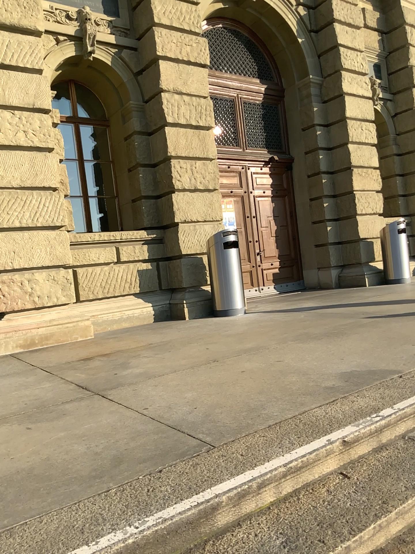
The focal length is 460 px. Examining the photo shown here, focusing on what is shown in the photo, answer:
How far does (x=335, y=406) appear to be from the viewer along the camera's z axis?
89.4 inches

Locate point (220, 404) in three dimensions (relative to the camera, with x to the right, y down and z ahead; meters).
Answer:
(0.08, 0.73, 2.52)

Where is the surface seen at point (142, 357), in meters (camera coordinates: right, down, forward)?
(-0.56, 0.76, 4.05)

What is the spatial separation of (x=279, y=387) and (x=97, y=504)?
4.61 feet

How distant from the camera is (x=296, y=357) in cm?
348

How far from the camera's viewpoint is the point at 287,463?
1807mm

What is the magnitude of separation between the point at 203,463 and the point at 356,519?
585 millimetres

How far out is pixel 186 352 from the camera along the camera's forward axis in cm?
408

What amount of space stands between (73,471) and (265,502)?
30.4 inches

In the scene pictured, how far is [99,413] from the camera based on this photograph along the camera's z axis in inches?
101

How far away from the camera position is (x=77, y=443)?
7.04 feet

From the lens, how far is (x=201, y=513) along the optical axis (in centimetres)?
155

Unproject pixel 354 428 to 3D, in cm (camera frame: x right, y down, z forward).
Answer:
(65, 69, 202)

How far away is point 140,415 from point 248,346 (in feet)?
5.96

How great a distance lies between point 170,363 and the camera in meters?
3.67

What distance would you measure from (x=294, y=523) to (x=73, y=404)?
162 cm

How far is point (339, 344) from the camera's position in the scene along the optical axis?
3.83 metres
